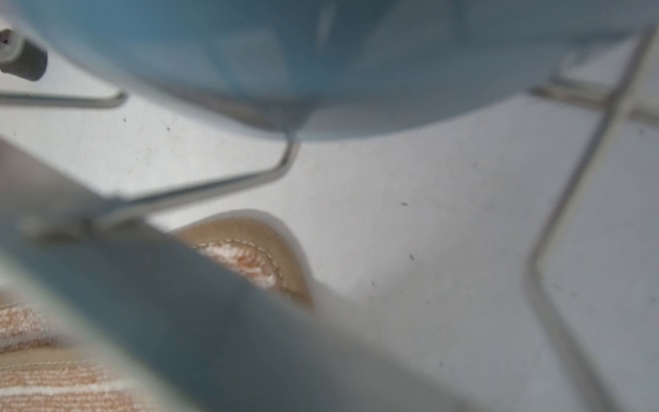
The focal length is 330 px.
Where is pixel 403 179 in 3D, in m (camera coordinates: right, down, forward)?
(0.019, -0.007, 0.087)

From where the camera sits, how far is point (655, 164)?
0.073 m

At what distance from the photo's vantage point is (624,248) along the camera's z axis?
75mm

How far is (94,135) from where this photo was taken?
117 mm

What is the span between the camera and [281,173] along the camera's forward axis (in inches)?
3.81

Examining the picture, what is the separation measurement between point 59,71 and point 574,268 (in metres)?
0.177

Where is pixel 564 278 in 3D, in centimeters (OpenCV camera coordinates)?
(5.3, 1.5, 7.9)

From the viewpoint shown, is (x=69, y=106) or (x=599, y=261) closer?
(x=599, y=261)

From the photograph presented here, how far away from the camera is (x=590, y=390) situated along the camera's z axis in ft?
0.258

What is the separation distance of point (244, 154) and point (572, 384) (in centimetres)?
10.0

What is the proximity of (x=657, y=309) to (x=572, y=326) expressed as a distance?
0.015m

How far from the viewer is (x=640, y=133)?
0.073 m

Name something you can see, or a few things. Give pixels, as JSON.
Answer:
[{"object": "rack bar", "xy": [203, 318]}, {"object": "blue bowl", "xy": [255, 12]}]

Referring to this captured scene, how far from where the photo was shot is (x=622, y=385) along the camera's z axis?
0.077m

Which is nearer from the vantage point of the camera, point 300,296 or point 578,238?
point 578,238

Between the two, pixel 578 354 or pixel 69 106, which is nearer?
pixel 578 354

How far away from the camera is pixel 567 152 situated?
0.077m
